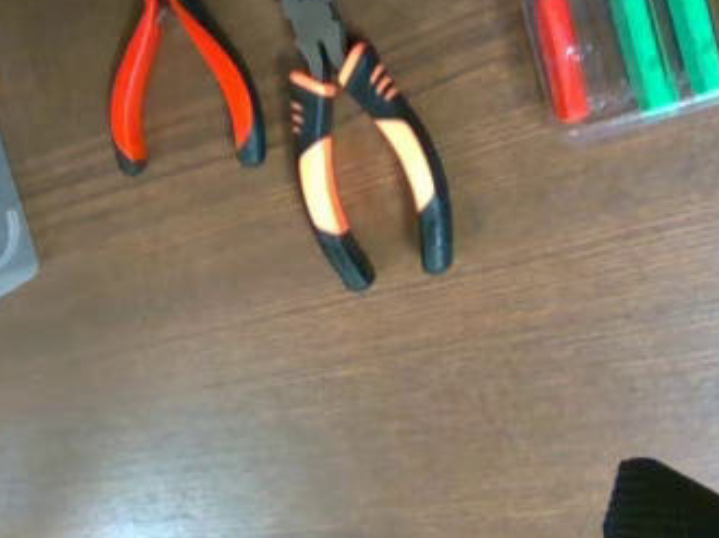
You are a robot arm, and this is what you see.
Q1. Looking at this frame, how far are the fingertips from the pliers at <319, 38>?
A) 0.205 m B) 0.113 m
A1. A)

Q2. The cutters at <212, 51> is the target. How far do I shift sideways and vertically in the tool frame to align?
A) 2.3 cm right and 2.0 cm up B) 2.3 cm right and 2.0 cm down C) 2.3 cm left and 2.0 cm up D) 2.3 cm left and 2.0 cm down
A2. C)

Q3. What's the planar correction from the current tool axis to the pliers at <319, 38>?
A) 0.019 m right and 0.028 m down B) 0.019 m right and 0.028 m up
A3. B)

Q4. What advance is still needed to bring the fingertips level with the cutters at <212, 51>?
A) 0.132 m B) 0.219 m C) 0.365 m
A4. B)

